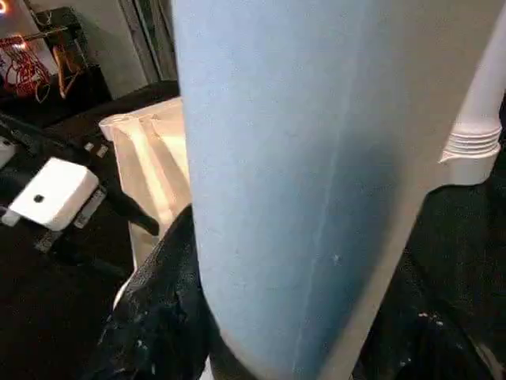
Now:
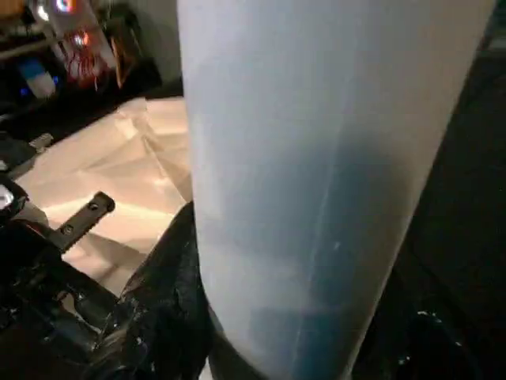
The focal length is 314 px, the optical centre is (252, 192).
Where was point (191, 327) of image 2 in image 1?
on the gripper
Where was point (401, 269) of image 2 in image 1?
on the gripper
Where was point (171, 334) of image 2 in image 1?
on the gripper
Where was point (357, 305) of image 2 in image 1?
on the gripper
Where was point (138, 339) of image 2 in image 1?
on the gripper
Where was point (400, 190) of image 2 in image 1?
on the gripper
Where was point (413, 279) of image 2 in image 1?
on the gripper
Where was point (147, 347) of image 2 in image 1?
on the gripper
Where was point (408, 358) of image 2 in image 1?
on the gripper
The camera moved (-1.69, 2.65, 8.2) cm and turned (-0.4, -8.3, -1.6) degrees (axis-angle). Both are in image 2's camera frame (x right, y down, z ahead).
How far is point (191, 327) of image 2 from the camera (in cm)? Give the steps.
In image 1: it moves with the camera, so can't triangulate
Depth ≈ 7.0 cm
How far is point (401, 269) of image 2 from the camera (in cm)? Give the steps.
In image 1: it moves with the camera, so can't triangulate
Depth ≈ 7.2 cm
